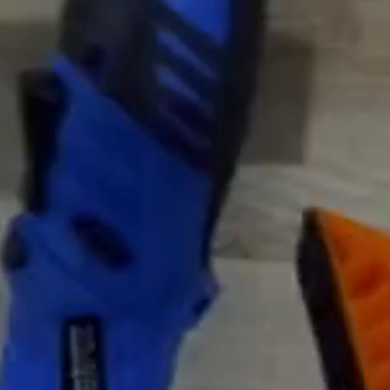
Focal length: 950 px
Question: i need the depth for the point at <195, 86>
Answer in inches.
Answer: 8.4 in

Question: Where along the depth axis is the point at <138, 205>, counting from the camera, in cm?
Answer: 22.2 cm

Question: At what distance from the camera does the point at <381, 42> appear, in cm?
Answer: 25.3 cm

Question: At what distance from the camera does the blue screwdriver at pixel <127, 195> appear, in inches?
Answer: 8.7 in

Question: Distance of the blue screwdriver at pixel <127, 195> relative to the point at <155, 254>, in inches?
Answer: 0.7 in

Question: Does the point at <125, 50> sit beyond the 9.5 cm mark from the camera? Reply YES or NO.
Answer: YES

